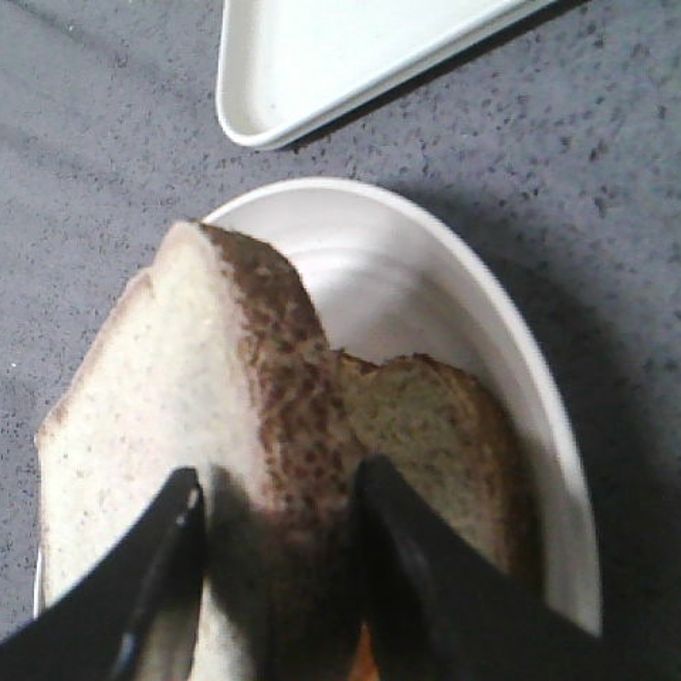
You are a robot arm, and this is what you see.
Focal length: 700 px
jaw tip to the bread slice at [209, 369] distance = 29 mm
